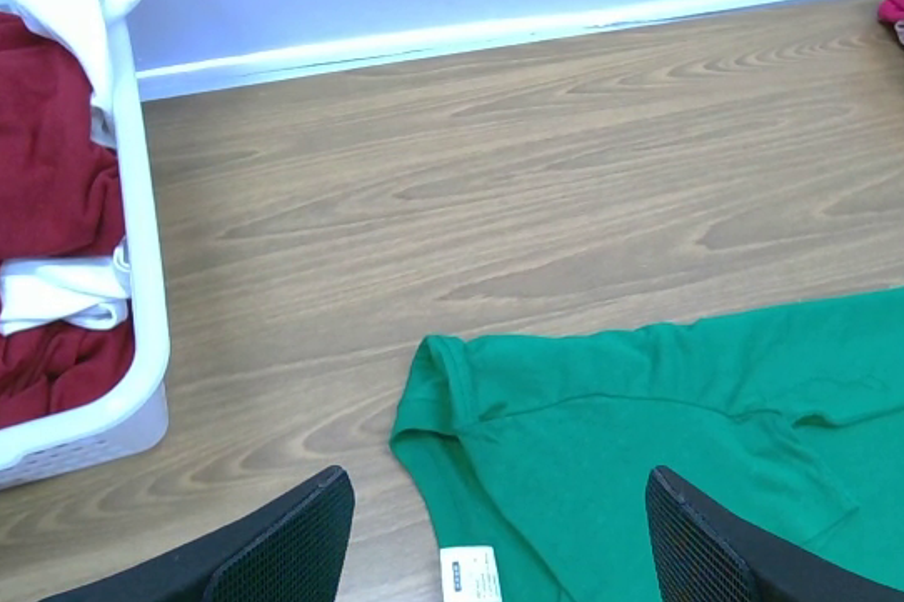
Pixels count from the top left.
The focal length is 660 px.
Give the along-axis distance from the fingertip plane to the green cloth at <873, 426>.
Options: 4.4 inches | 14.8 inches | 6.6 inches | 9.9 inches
6.6 inches
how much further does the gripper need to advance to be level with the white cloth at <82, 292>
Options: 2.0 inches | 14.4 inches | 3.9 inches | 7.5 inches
7.5 inches
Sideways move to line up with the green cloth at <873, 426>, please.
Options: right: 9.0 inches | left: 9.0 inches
right: 9.0 inches
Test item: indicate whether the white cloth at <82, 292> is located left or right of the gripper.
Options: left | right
left
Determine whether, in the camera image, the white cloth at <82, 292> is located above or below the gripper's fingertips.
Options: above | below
above
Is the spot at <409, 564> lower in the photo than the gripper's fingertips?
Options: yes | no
yes
